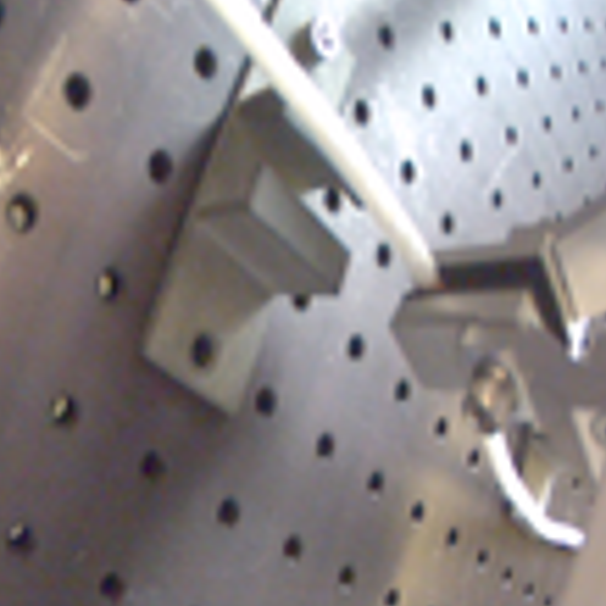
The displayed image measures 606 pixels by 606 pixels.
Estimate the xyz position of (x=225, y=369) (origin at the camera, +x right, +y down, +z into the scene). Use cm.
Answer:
(-1.9, 1.2, 14.5)

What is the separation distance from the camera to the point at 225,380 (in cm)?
14.5

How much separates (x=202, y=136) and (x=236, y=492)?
7.0 centimetres

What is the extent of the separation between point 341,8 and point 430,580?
15.4 cm

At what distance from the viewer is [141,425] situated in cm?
13.5

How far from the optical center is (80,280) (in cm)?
12.5

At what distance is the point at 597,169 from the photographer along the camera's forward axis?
11.29 inches

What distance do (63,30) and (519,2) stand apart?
198 millimetres

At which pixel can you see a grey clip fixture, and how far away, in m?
[264, 236], 0.129 m

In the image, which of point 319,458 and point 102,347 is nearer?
point 102,347

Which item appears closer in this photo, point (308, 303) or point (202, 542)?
point (202, 542)

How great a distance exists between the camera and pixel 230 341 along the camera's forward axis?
14.6 cm

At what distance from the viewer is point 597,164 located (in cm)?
28.7

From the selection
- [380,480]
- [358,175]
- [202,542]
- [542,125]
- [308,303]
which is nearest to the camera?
[358,175]

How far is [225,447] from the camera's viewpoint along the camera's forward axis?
150mm

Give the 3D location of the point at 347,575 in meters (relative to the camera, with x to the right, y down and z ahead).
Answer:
(0.015, 0.067, 0.183)

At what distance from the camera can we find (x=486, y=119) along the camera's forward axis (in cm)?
21.9

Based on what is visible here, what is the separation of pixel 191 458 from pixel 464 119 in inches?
5.39
